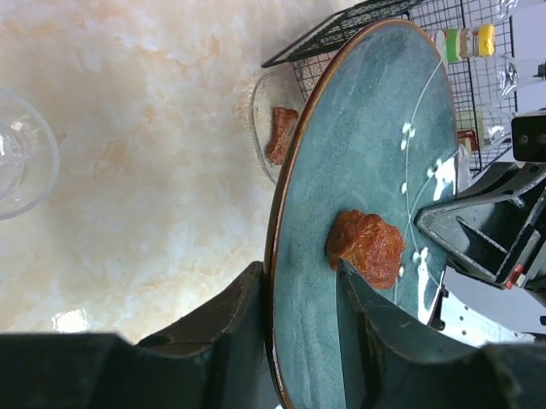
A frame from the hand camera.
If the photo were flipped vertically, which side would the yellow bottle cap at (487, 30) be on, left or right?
right
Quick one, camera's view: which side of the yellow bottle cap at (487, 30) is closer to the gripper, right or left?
left
